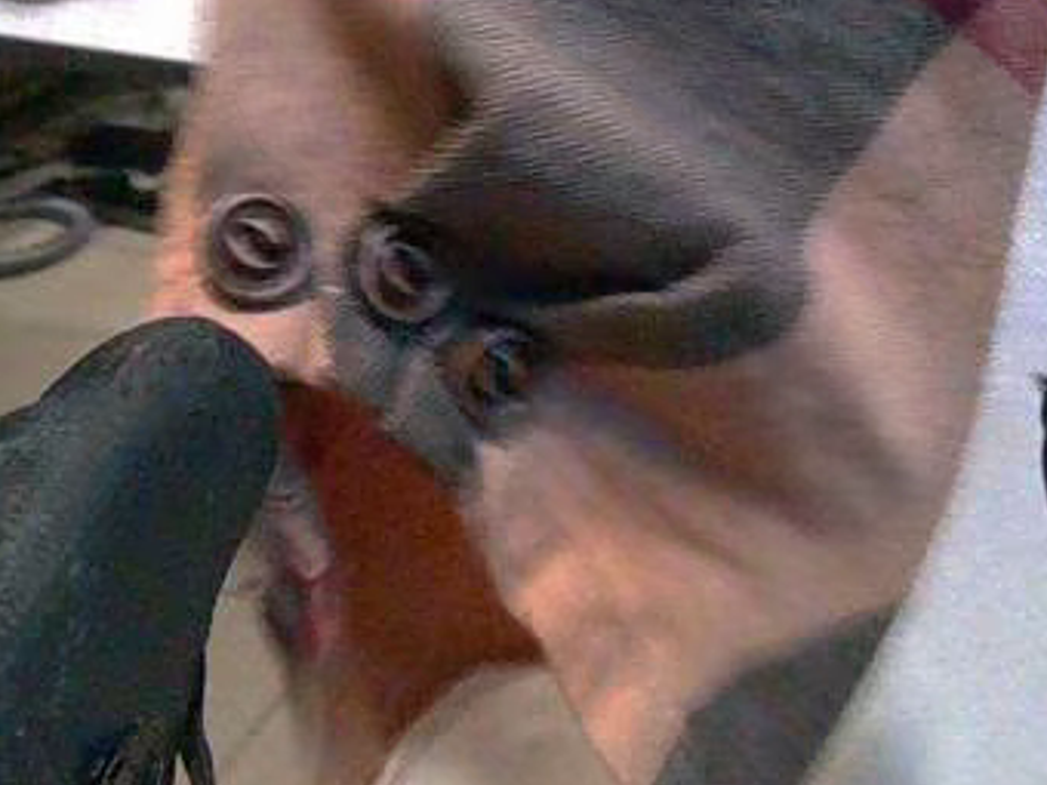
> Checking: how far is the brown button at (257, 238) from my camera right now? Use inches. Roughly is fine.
5 in
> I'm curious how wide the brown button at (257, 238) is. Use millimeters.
10 mm
